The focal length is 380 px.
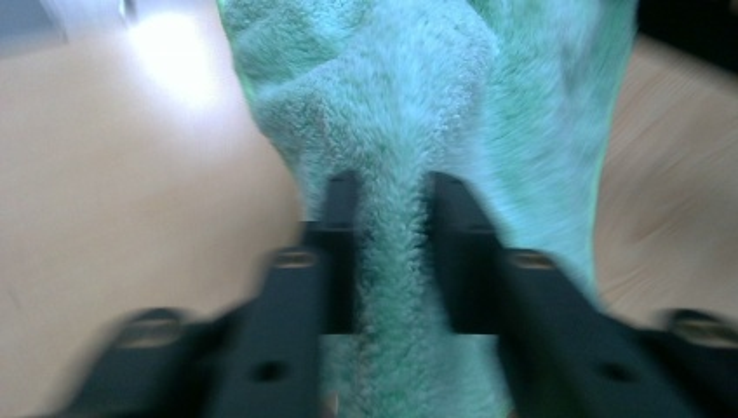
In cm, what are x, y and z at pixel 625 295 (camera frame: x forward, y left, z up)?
(22.9, -15.7, -5.2)

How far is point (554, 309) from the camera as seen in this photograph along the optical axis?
6.2 cm

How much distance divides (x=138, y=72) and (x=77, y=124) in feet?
0.247

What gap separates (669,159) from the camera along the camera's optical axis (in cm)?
30.7

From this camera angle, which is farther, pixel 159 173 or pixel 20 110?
pixel 20 110

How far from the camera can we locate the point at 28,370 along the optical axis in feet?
0.606

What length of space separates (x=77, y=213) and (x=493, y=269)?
0.879 ft

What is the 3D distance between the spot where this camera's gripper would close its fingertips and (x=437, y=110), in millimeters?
36

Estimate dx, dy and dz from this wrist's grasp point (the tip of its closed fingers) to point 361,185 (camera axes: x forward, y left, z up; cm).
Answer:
(-0.9, 1.2, 0.8)

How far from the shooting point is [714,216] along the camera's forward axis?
271mm

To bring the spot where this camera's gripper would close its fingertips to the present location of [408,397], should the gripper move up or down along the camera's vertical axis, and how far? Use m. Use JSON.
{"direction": "down", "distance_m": 0.046}

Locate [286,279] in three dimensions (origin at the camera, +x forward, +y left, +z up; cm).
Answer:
(7.1, 1.6, -1.3)

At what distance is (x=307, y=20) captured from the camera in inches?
5.36

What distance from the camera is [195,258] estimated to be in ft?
0.744

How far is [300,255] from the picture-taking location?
78mm

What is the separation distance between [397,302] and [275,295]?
3.9 centimetres

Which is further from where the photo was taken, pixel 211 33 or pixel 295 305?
pixel 211 33

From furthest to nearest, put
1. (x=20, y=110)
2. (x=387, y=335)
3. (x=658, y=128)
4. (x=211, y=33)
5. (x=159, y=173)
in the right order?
(x=211, y=33), (x=658, y=128), (x=20, y=110), (x=159, y=173), (x=387, y=335)

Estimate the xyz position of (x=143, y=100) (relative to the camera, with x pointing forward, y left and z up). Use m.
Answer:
(0.313, 0.188, 0.091)

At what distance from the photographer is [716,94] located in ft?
1.200

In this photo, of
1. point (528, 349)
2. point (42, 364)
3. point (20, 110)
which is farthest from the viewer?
point (20, 110)

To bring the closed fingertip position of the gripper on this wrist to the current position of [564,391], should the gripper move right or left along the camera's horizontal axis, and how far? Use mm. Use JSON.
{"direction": "right", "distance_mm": 16}

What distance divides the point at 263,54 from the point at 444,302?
10.7cm

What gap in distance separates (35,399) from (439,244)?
0.211m

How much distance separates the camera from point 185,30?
0.383m

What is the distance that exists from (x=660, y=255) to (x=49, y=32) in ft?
1.827

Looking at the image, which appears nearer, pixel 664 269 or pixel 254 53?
pixel 254 53
